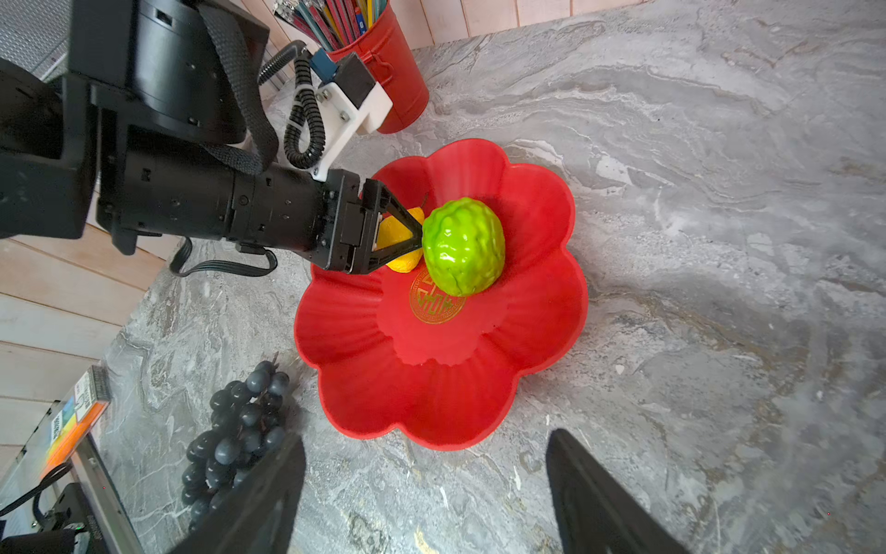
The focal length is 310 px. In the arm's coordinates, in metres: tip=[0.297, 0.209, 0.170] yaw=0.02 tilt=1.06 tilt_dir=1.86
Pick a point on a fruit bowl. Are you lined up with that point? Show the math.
Fruit bowl: pixel (432, 398)
Where the gripper would land if it went straight down: (516, 457)
Offset right in the picture ≈ -0.052 m
Offset up in the picture ≈ 0.038 m
Picture right, in the arm's axes = (cos(yaw), sin(yaw)) = (cos(0.02), sin(0.02)) = (1.000, 0.020)
Picture up, in the arm's axes = (-sin(yaw), cos(yaw)) = (-0.020, 1.000)
Move = offset right · picture right + offset up · picture up = -0.052 · (1.000, 0.020) + 0.038 · (-0.020, 1.000) = (-0.053, 0.037) m
Target = tip + move = (0.297, 0.209) + (-0.053, 0.037) = (0.244, 0.246) m
Distance to move = √((-0.053)² + 0.037²) = 0.065 m
Lined up (within 0.02 m)? 0.065 ≥ 0.02, so no
